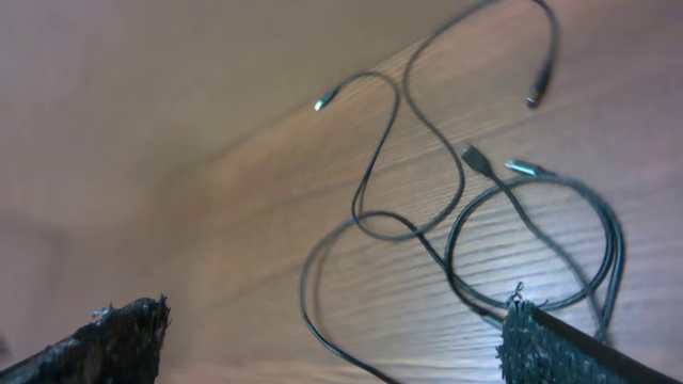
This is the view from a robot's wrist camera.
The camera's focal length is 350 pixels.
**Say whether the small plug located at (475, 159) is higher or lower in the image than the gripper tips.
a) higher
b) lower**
a

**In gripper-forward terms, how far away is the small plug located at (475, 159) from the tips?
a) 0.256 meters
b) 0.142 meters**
a

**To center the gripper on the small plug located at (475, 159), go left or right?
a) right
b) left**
a

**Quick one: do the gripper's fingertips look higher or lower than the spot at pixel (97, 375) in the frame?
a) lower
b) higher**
b

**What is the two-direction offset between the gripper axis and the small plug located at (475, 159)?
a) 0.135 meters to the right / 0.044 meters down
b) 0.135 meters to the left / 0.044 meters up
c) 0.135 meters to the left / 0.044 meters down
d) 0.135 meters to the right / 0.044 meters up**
a

